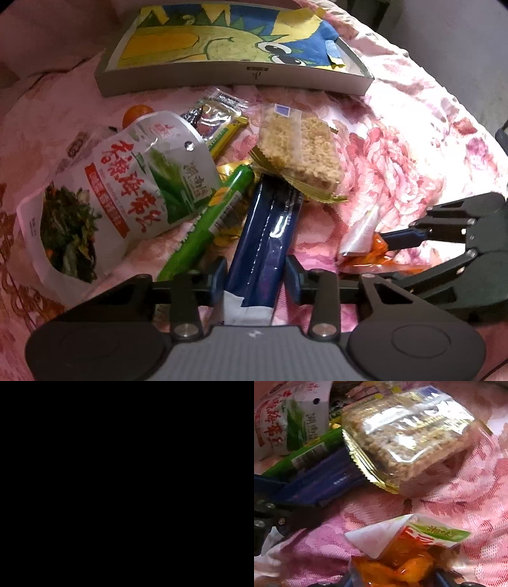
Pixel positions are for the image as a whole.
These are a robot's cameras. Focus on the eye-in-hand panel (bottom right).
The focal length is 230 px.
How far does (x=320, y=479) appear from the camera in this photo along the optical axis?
18.5cm

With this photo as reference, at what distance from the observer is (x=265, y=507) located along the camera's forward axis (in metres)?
0.129

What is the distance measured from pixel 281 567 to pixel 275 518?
0.199ft

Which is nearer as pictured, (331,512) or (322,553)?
(322,553)

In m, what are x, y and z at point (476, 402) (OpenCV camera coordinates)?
(0.093, -0.085, 0.209)

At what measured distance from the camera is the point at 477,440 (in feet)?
0.601

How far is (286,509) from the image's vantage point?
0.476 ft

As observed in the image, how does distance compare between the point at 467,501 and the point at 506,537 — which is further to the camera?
the point at 467,501

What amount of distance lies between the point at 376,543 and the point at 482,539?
7.7 centimetres

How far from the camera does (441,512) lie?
167 mm

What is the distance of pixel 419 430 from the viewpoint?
0.549 feet

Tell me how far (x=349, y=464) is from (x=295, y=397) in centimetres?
10.5

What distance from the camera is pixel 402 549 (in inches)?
5.48

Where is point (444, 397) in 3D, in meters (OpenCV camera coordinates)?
(0.054, -0.077, 0.186)

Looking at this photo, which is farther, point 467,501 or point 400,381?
point 400,381

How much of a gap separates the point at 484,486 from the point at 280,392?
0.244m

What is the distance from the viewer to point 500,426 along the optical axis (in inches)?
7.35

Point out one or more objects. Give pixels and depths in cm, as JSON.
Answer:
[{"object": "orange snack packet", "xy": [397, 583], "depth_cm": 13.1}]
